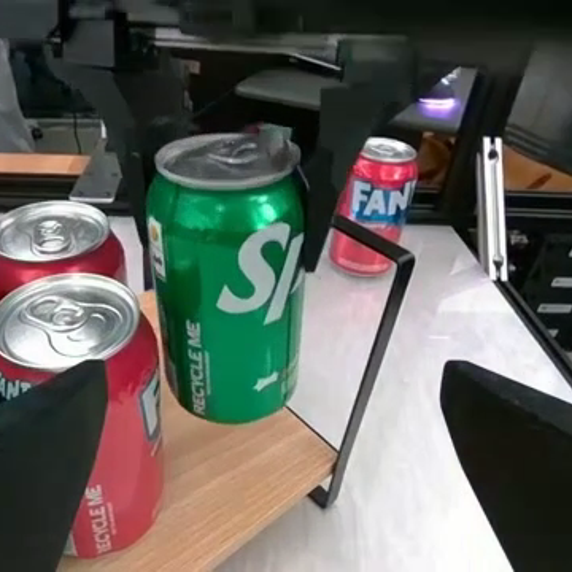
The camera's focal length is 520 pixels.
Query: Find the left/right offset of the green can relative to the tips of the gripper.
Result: It's 0.4 in to the left.
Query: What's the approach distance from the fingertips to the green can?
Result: Around 3.3 in to go.
